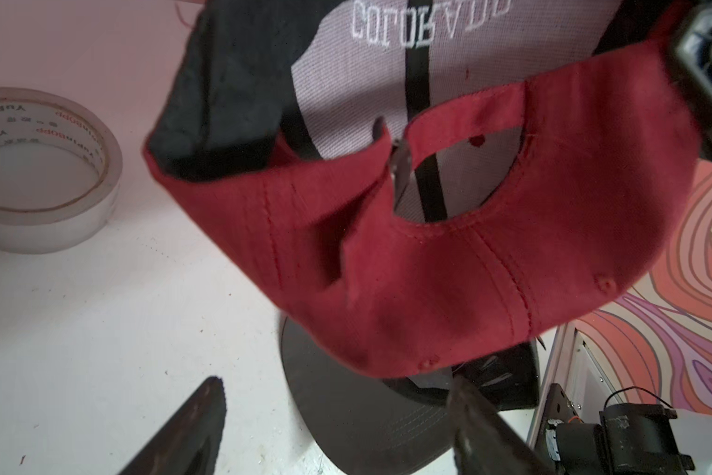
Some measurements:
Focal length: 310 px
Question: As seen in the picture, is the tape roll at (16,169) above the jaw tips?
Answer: Yes.

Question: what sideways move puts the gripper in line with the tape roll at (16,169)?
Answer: For the tape roll at (16,169): 9.2 inches left.

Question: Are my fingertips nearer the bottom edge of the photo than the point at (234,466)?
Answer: No.

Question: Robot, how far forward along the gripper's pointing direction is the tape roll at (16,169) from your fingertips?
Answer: Looks like 6.2 inches.

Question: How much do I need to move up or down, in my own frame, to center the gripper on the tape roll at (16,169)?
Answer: Roughly 0.5 inches up.

